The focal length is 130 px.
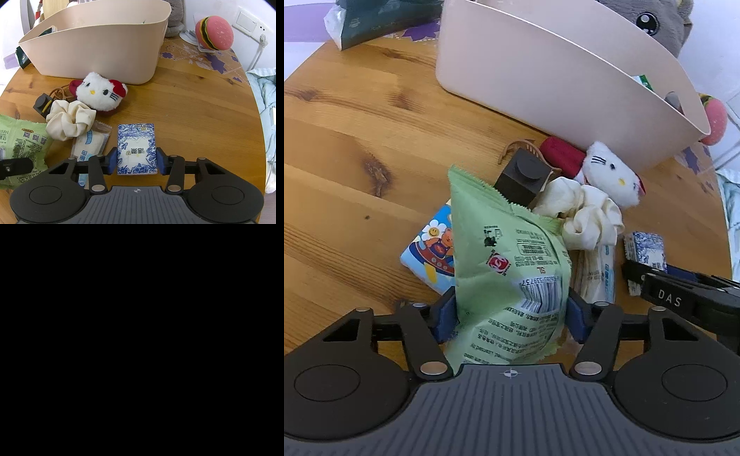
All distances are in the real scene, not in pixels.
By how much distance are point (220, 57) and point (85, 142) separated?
385 mm

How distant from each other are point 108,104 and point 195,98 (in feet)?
0.483

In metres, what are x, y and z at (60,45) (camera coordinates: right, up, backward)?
(-0.109, 0.109, -0.137)

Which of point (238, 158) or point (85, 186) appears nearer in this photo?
point (85, 186)

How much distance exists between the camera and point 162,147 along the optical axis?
0.172 meters

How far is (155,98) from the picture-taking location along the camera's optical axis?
8.16 inches

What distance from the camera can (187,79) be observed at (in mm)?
228

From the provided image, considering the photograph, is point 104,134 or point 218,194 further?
point 104,134

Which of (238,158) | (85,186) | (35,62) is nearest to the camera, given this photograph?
(85,186)

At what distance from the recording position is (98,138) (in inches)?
6.52

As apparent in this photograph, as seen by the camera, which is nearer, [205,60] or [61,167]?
[61,167]

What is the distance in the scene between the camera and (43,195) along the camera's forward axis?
1.65 inches

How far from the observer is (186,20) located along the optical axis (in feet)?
0.952

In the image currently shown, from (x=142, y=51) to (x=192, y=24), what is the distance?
32.0 centimetres

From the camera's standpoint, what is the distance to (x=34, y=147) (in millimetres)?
122

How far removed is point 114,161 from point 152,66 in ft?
0.470

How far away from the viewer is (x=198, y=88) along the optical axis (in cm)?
21.9

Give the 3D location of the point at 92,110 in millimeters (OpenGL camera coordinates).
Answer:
(-57, 14, -159)

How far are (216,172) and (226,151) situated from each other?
0.131m

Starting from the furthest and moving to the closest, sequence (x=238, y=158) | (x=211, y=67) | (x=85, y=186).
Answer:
1. (x=211, y=67)
2. (x=238, y=158)
3. (x=85, y=186)

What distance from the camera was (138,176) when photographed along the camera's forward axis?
6.09 inches

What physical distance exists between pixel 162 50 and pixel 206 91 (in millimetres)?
142

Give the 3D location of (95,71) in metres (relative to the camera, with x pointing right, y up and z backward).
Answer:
(-0.066, 0.079, -0.186)
